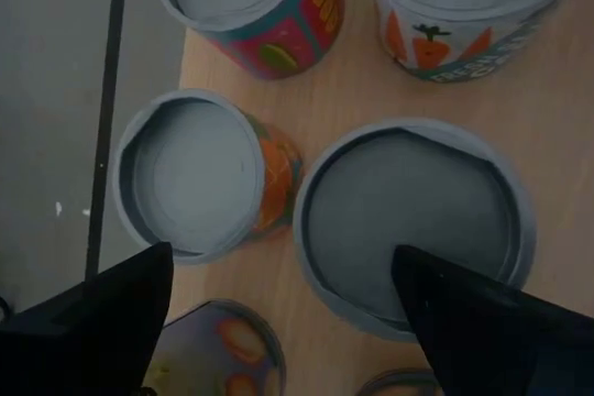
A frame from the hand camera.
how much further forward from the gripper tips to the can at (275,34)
4.3 centimetres along the approach axis.
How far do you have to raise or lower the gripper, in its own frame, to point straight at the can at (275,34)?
You'd move 6.8 centimetres up.
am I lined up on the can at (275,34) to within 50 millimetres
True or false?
False.
